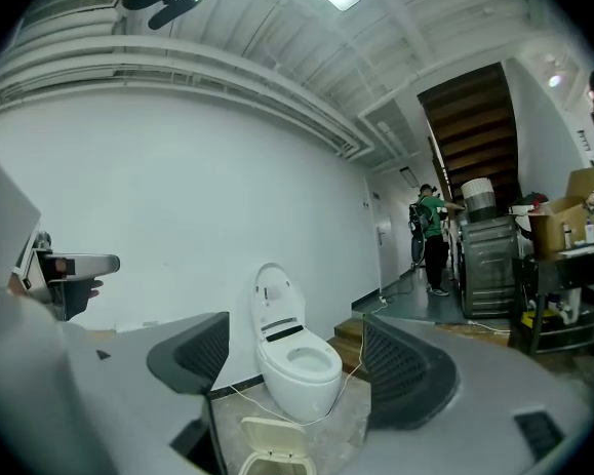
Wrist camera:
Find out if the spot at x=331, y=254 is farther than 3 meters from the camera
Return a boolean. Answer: false
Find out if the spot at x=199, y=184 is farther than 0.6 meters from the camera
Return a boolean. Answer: true
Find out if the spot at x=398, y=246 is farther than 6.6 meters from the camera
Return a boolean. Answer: false
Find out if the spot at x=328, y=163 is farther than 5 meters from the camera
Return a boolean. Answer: false
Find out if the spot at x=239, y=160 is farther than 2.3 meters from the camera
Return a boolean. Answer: false
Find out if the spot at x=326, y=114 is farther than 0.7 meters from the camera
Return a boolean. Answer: true
